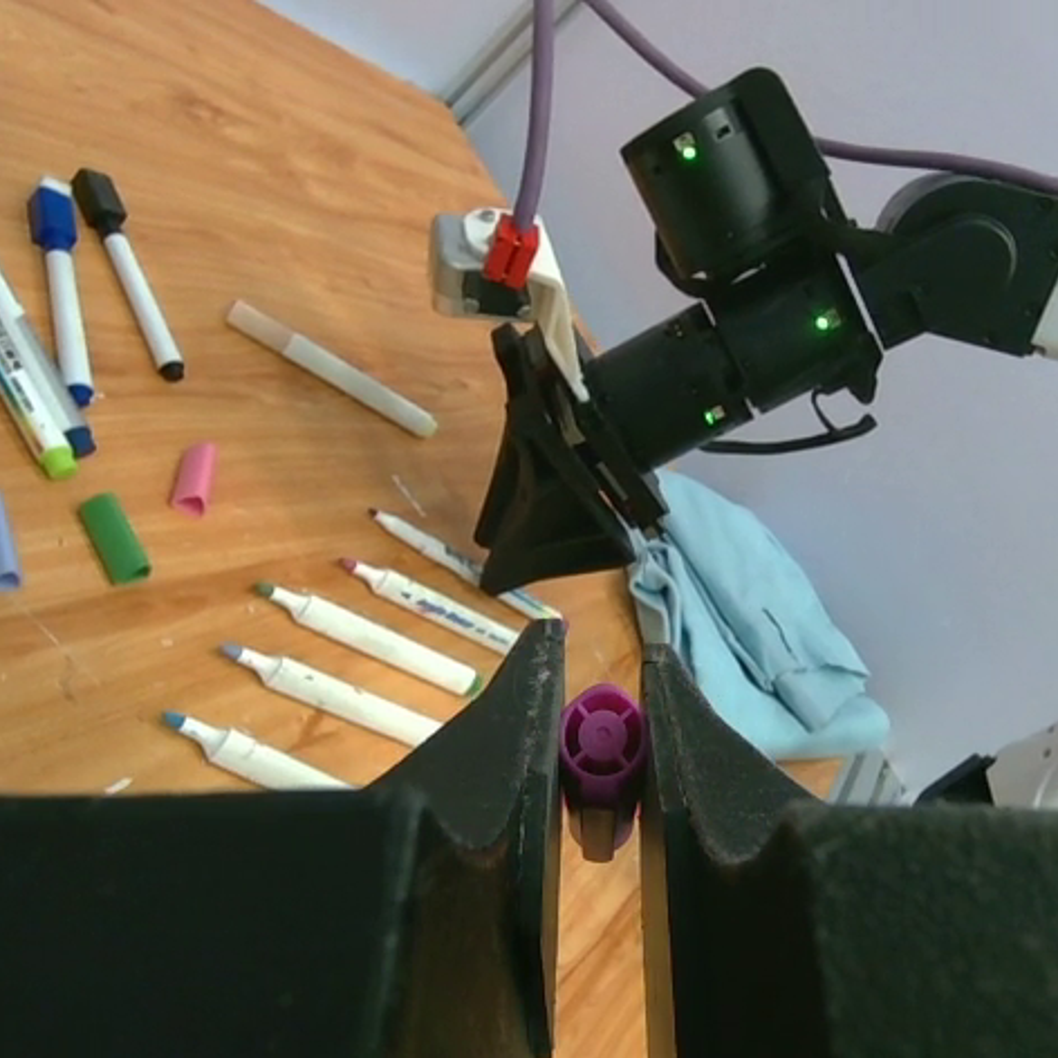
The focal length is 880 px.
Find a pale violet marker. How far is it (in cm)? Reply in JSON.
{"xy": [395, 525], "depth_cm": 41.8}
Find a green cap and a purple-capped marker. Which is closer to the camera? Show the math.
Green cap: at (110, 532), depth: about 29.1 cm
Purple-capped marker: at (604, 722), depth: about 11.4 cm
Depths: 11.4 < 29.1
Closer to the camera: purple-capped marker
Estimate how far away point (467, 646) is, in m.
0.423
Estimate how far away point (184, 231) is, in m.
0.421
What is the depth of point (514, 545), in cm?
41.0
